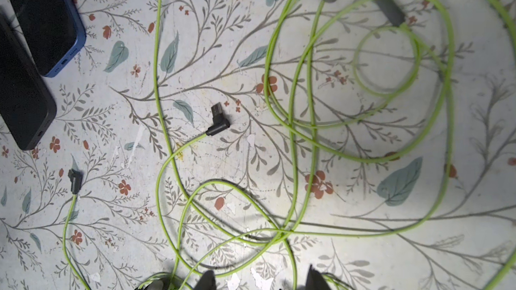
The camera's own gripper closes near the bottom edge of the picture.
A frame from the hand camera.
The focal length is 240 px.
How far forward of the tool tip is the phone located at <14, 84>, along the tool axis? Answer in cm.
19.6 cm

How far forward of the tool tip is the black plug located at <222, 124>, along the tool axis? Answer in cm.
10.7 cm

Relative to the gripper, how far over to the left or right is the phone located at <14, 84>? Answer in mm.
left by 276 mm

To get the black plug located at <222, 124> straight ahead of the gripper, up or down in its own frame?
up

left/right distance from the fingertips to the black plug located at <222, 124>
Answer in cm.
left by 3.4 cm

